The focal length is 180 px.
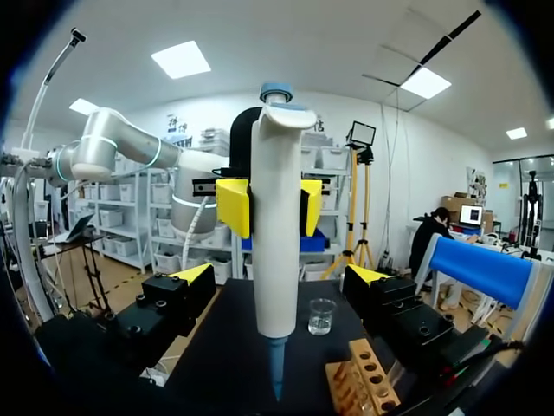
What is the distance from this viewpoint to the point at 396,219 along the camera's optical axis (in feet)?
7.720

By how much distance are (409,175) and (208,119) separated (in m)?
3.188

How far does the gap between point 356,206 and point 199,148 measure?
2071 mm

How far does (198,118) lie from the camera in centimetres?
231.2

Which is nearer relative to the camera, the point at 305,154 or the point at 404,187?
the point at 305,154

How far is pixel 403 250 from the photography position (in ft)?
7.754

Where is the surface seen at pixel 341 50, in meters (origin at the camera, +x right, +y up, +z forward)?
(0.637, 1.591, 1.341)

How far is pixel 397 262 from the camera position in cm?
236.4

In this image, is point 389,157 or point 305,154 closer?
point 305,154

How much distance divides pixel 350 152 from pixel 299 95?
1239 millimetres

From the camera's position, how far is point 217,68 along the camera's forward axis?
169.7 cm

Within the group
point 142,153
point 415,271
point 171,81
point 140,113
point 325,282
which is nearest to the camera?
point 142,153

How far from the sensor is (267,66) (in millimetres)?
1745

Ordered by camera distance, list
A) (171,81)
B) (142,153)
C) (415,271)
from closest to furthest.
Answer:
(142,153), (415,271), (171,81)

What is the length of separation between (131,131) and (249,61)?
75.36 inches

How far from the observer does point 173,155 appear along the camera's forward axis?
0.547m

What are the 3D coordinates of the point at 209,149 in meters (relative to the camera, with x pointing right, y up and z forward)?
(-0.757, 0.567, 1.796)

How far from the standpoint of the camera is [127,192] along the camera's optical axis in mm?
1796

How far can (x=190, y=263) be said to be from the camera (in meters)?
1.832

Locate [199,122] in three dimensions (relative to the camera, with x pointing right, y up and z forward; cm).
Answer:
(-119.2, 117.3, 231.4)

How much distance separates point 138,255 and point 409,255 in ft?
14.260

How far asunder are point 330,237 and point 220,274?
1.448 m

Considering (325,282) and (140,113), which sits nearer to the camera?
(325,282)
